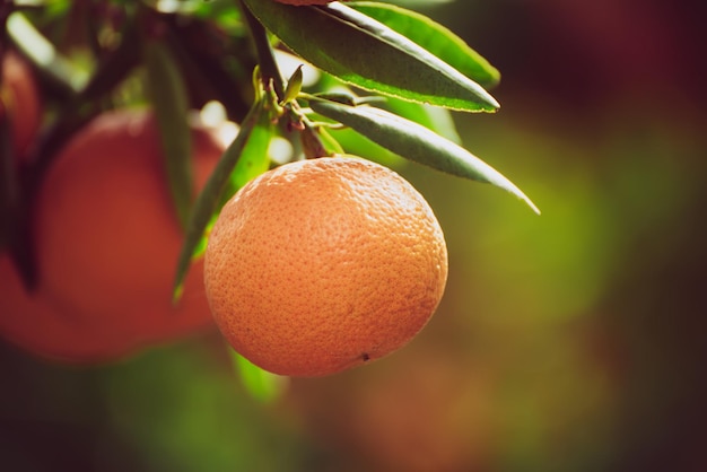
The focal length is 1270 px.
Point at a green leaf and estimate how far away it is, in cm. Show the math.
Location: (416, 143)
Edge pixels: (312, 101), (538, 211)
Size in the image = √((538 - 312)² + (211 - 101)²) = 251 px
Physical size ≈ 6.0 cm
Depth = focal length · physical size / size in the image = 1270 · 6.0 / 251 = 30.4 cm
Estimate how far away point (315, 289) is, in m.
0.290
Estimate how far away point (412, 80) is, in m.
0.296
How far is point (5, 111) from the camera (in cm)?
45.0
